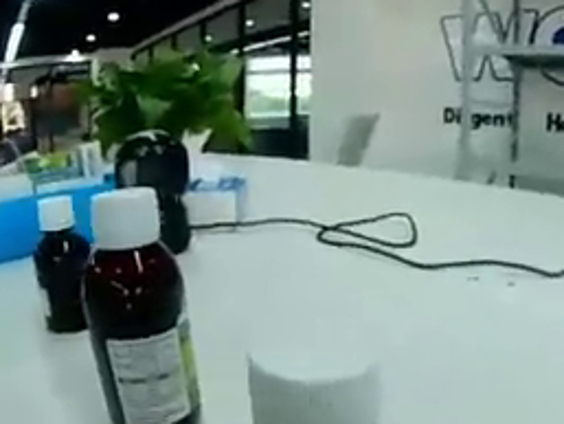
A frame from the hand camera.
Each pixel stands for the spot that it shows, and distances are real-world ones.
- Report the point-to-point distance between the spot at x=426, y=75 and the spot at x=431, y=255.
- 102.7 in
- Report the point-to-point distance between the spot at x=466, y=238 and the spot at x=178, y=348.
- 17.2 in
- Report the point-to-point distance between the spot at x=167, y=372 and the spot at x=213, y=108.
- 30.5 in
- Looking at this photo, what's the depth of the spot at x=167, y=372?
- 7.5 in
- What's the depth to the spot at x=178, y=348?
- 7.8 in
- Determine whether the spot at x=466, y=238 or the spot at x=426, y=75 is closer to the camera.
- The spot at x=466, y=238
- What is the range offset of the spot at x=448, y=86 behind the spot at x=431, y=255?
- 87.0 in
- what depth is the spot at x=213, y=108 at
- 35.8 in
